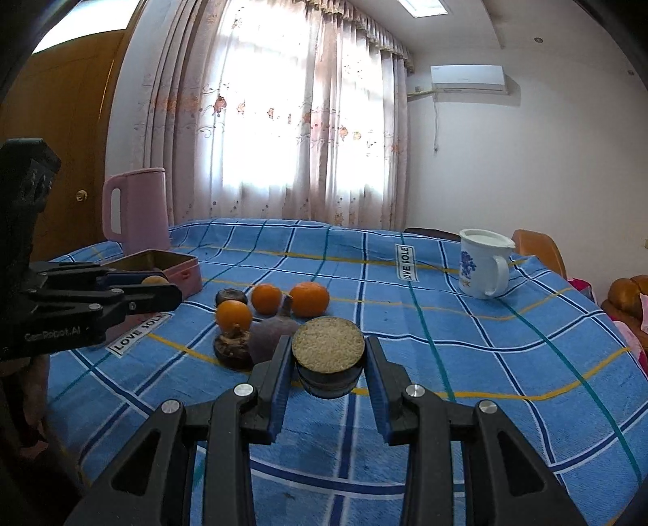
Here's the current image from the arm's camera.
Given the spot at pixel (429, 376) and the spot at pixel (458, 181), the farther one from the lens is the spot at pixel (458, 181).
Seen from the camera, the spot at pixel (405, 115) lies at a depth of 7ft.
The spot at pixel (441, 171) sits 7ft from the camera.
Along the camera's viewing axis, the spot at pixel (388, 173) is 7ft out.
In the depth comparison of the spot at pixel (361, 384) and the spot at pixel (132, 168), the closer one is the spot at pixel (361, 384).
